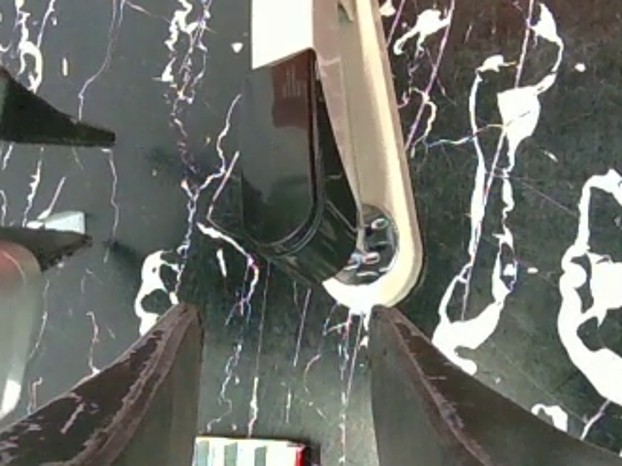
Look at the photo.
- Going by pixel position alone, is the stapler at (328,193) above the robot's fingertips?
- Yes.
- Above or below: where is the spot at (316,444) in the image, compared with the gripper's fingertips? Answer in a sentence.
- In the image, the spot at (316,444) is below the gripper's fingertips.
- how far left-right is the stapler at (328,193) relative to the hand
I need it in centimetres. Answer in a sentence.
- Lining my fingers up with the stapler at (328,193) takes a sideways move of 1.1 centimetres right.
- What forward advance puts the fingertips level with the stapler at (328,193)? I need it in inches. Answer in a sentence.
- Counting only the direction the gripper points, the stapler at (328,193) is ahead of the jaw tips by 2.3 inches.
